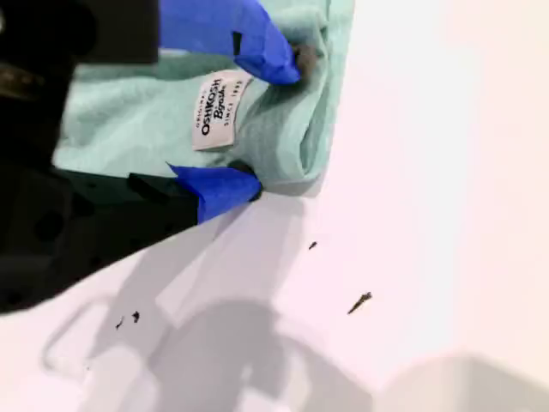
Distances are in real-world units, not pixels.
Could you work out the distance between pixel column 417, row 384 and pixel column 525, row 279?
0.037 metres

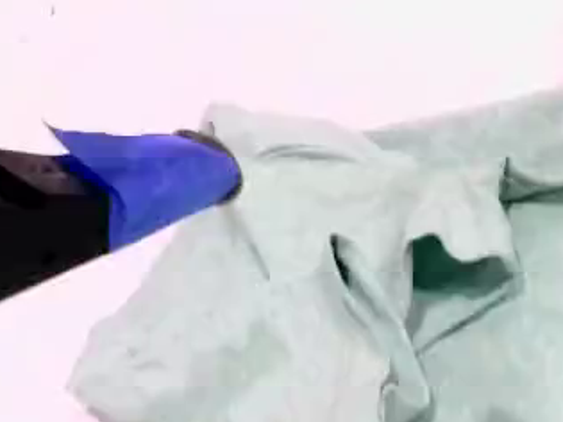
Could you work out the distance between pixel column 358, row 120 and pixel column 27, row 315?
0.177 metres

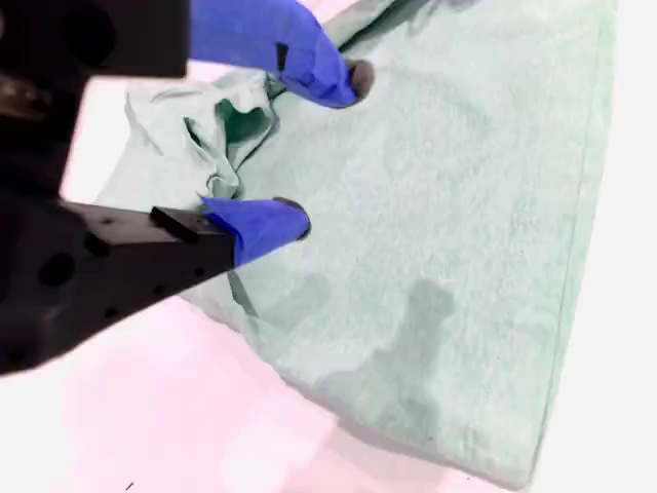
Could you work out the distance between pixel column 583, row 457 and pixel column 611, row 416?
0.015 metres

